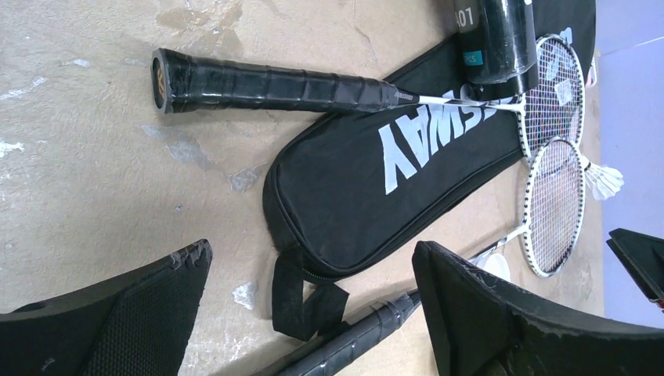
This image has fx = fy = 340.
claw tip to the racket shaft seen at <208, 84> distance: 9.6 cm
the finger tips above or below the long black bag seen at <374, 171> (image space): below
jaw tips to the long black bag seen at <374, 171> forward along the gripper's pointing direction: 10.6 cm
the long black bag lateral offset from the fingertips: 3.7 cm to the right
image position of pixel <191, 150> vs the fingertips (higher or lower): higher
